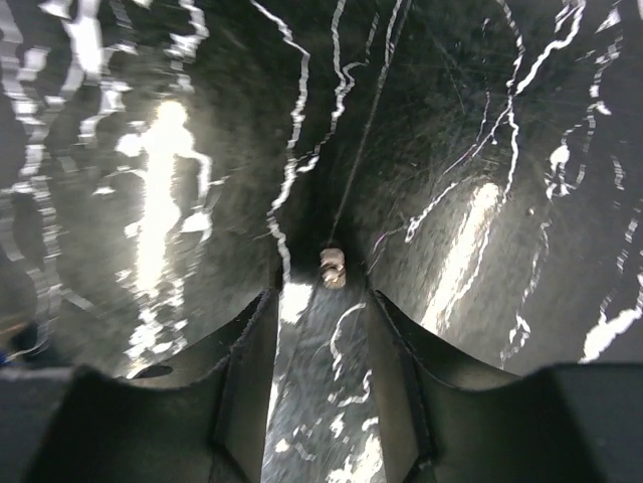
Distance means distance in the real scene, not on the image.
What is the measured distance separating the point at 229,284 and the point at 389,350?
0.080m

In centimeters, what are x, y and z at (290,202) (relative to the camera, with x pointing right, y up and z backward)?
(-1.2, 1.5, -14.1)

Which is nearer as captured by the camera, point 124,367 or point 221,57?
point 221,57

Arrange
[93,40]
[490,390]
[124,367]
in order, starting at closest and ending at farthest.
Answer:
[490,390], [93,40], [124,367]

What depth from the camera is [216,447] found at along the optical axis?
0.066 meters

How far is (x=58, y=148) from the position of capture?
13.2 cm

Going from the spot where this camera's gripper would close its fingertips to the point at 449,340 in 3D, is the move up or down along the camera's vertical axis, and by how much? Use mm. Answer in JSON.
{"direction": "down", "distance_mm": 21}

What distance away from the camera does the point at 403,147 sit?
0.441 ft

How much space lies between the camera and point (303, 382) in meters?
0.174

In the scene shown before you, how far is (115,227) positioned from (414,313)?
120mm

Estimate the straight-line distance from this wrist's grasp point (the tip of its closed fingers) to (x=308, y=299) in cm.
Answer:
1.0

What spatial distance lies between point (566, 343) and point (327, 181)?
0.126m

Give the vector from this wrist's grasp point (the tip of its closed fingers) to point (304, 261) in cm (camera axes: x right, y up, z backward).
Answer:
(-0.6, 1.4, -0.1)

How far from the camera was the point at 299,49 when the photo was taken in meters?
0.122

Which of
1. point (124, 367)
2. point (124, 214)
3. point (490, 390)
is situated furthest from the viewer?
point (124, 367)

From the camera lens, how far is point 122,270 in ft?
0.493

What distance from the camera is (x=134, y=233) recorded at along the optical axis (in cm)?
14.5

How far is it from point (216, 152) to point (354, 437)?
0.144m

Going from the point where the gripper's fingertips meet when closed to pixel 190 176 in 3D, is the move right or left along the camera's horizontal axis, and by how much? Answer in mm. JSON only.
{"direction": "left", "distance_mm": 45}

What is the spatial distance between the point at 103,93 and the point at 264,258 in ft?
0.250

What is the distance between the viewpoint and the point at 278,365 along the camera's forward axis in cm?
17.0

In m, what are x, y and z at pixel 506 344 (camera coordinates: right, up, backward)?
(0.078, -0.042, -0.168)

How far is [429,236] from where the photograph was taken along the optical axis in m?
0.148

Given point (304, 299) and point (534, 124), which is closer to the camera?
point (534, 124)

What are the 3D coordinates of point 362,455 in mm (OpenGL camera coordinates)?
(18, -104, -193)

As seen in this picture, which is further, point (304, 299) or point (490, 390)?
point (304, 299)

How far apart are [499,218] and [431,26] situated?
0.070m
